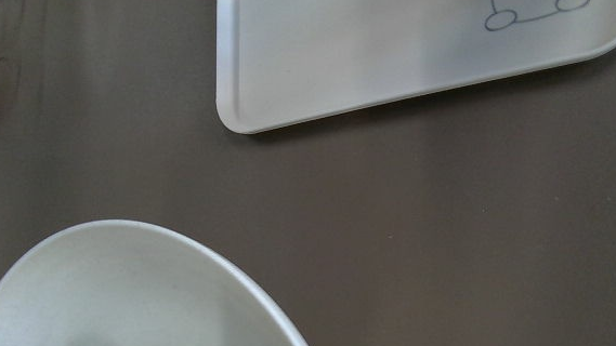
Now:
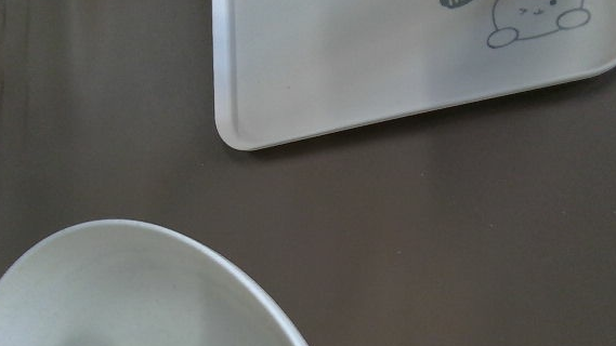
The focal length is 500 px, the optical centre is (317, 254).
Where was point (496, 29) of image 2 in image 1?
[494, 12]
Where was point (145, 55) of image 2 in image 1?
[154, 39]
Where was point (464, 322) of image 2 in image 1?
[454, 307]
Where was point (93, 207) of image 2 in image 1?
[100, 188]
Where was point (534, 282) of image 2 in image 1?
[525, 268]
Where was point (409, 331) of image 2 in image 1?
[399, 315]
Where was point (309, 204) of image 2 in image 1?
[305, 187]
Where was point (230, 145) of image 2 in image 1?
[230, 128]
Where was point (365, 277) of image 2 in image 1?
[358, 260]
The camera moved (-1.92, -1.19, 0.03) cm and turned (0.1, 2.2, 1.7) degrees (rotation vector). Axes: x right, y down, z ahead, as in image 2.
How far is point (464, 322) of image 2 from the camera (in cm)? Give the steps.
In image 1: (454, 307)
Lens distortion: small
Without the rotation = (454, 307) rotated by (-0.1, -2.2, -1.7) degrees = (435, 304)
Disparity in x = 435 - 464 = -29 px
Pixels from centre = 435 - 317 = 118 px
Depth = (focal length * move right - pixels from centre * move ahead) / disparity = (500 * (-1.92) - 118 * 0.03) / (-29) = (-960 - 3.54) / (-29) = -963.54 / (-29) = 33.2 cm
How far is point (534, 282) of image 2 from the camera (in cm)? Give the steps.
In image 1: (525, 268)
Lens distortion: small
Without the rotation = (525, 268) rotated by (-0.1, -2.2, -1.7) degrees = (503, 263)
Disparity in x = 503 - 534 = -31 px
Pixels from centre = 503 - 317 = 186 px
Depth = (focal length * move right - pixels from centre * move ahead) / disparity = (500 * (-1.92) - 186 * 0.03) / (-31) = (-960 - 5.58) / (-31) = -965.58 / (-31) = 31.1 cm
